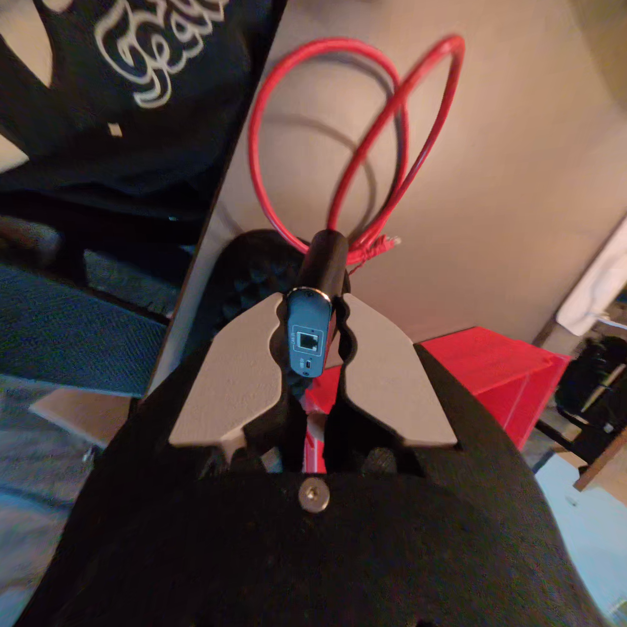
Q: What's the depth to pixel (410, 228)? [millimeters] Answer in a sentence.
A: The range from the camera to pixel (410, 228) is 265 millimeters.
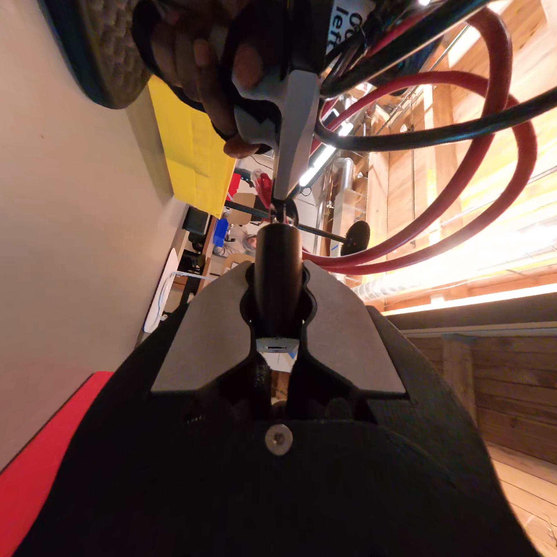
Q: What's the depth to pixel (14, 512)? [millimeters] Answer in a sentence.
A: The range from the camera to pixel (14, 512) is 182 millimeters.
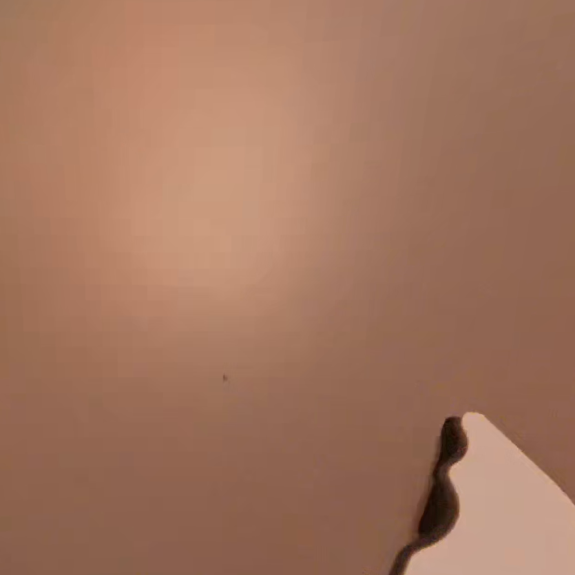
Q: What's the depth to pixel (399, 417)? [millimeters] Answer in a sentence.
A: The range from the camera to pixel (399, 417) is 145 millimeters.
